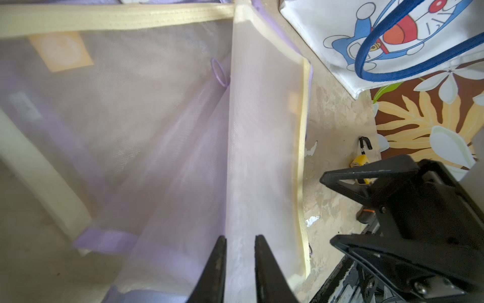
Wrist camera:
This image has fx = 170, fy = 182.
**Question:** Would an arrow drawn from the gripper pointing away from the blue handle at <439, 60> aim to the right or left?
**Answer:** left

**Question:** Is the canvas bag at <422, 37> most distant from the left or right edge of the photo?
**Answer:** left

**Question:** Taking rightward in the camera view as positive, is the sideways position of the blue handle at <439, 60> minus that of the gripper negative or positive?
**Answer:** positive

**Question:** Counting pixel columns from the left edge, does the canvas bag at <422, 37> come before the middle column?
**Answer:** no

